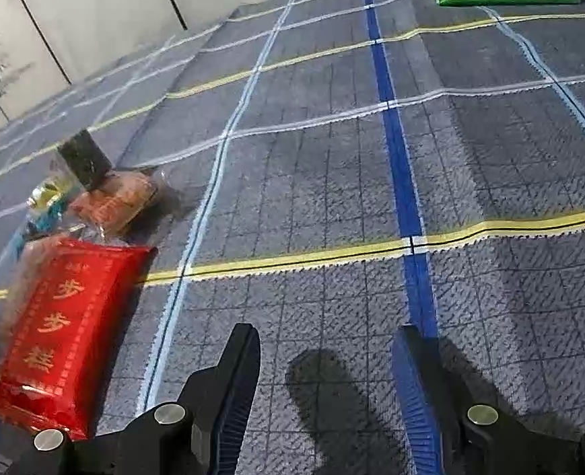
1. Depth reading at point (437, 11) in inches? Leave out the unit.
12.5
2. please estimate depth for point (419, 190)
(Unit: inches) Leave out the unit.
6.9
3. Let me know the depth of point (534, 25). (Unit: inches) Leave out the unit.
9.9
4. Compute the depth of point (99, 25) in camera coordinates. (Unit: inches) Leave out the unit.
42.8
5. Can you tell how far point (472, 369) is from the camera in inches? Leave out the unit.
4.5
6. Figure out whether point (575, 72) or point (508, 461) is nearer the camera.
point (508, 461)
7. Measure the straight-line distance from point (508, 461) to point (99, 25). (Unit: inches) Leave out the unit.
55.6
